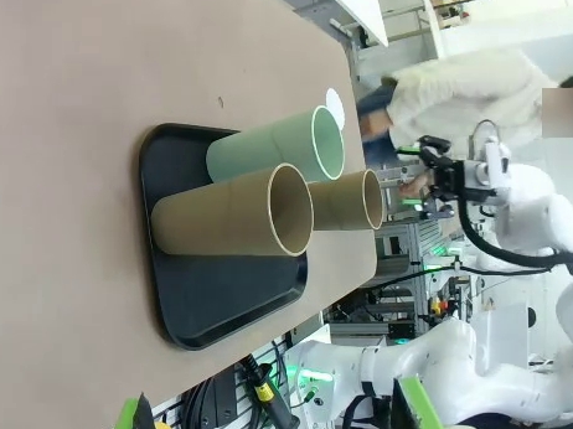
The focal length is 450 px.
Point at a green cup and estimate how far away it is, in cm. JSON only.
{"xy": [305, 140], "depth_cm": 47.7}
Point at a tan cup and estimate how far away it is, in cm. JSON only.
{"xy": [256, 212], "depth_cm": 38.7}
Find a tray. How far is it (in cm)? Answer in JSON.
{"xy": [208, 298], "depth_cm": 54.9}
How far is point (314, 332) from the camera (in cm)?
107.7
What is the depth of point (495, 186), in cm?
66.7
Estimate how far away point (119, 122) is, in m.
0.453
